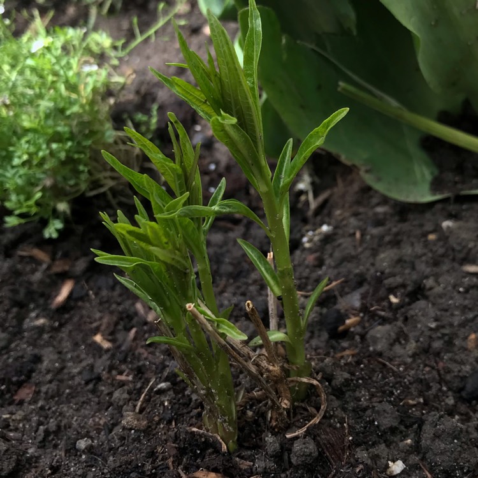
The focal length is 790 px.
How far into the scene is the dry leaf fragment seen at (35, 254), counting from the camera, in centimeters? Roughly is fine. 40 cm.
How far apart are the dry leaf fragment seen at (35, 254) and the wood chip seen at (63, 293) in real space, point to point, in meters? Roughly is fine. 0.03 m.
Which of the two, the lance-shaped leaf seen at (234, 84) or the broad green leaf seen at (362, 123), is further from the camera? The broad green leaf.
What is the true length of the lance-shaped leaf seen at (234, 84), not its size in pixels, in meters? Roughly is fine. 0.05 m.
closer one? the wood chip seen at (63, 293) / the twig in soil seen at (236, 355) The twig in soil.
